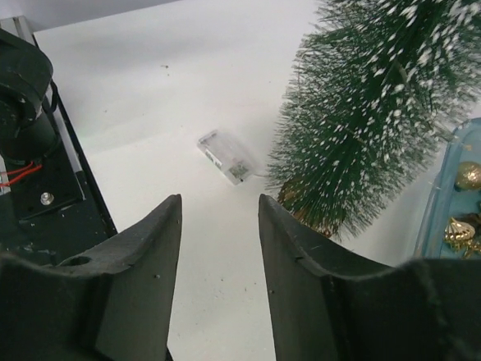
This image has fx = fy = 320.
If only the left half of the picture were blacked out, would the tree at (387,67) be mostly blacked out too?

no

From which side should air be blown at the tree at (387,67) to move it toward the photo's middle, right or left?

right

